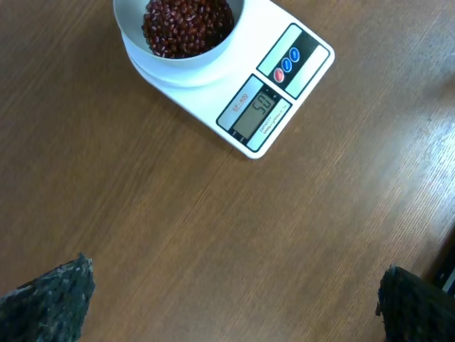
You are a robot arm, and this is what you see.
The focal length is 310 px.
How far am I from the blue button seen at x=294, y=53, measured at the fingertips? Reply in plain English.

The blue button seen at x=294, y=53 lies roughly 298 mm from the fingertips.

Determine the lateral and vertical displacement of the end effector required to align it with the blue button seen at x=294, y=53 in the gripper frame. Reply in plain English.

To center the blue button seen at x=294, y=53 on the tool axis, the gripper moves 58 mm right and 40 mm up.

